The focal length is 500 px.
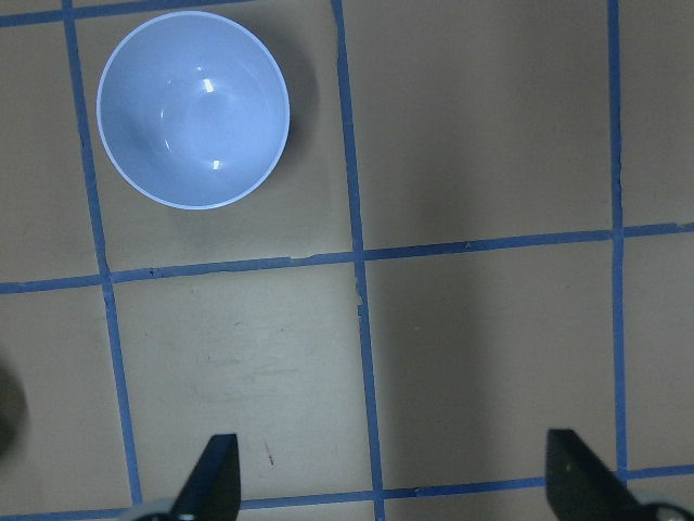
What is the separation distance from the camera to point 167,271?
0.47 meters

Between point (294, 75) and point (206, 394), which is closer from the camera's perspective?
point (294, 75)

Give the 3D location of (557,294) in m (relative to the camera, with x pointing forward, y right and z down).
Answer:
(0.473, 0.196, 0.030)

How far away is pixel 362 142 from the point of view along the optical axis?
0.46m

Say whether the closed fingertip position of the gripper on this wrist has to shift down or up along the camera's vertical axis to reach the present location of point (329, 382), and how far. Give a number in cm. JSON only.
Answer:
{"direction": "down", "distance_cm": 5.8}

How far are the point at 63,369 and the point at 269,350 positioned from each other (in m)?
0.20

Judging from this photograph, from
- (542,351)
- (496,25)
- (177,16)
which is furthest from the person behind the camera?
(542,351)

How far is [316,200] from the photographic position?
466 millimetres

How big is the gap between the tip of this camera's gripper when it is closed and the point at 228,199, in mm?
287

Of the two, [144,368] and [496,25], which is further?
[144,368]

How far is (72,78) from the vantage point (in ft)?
1.49

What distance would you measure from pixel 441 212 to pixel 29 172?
15.10 inches

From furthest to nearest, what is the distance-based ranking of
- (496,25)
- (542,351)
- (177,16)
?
(542,351) > (496,25) > (177,16)

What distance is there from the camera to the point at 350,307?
477mm

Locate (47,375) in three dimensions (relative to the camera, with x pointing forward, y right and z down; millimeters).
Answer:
(488, -294, 109)

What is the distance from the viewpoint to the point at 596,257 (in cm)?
46.9

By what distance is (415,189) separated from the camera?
0.46 m

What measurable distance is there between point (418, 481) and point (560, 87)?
0.40 metres

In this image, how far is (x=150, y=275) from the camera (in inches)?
18.72

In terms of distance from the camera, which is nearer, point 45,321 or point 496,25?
point 496,25

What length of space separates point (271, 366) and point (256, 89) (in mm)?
254

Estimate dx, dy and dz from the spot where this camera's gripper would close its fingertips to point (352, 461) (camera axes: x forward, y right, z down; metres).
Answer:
(0.335, -0.009, 0.139)

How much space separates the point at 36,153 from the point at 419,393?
42.3 centimetres

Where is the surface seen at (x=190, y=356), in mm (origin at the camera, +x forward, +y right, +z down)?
(484, -154, 90)

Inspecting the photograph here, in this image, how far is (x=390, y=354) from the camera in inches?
18.97

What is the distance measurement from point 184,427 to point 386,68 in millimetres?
389

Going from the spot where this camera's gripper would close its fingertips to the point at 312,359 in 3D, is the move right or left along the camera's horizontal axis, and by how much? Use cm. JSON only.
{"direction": "left", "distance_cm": 4.8}
